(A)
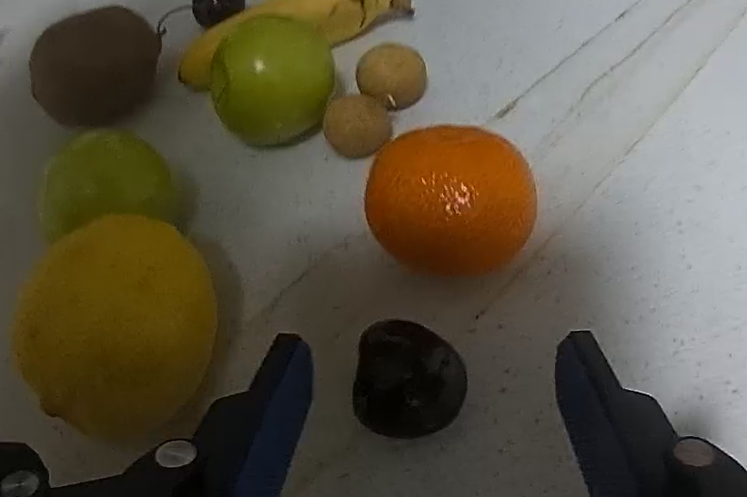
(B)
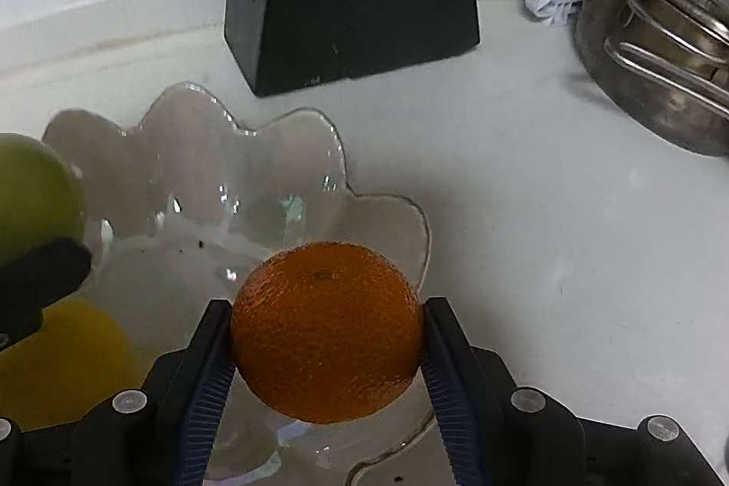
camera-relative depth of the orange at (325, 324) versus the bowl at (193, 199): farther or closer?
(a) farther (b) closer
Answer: b
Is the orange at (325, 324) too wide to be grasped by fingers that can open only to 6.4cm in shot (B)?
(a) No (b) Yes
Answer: a
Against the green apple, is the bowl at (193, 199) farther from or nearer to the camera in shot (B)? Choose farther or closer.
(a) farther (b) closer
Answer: a
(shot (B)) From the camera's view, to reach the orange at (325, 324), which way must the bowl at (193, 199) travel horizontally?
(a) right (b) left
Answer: a
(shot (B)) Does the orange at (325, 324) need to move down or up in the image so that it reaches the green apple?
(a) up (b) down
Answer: a
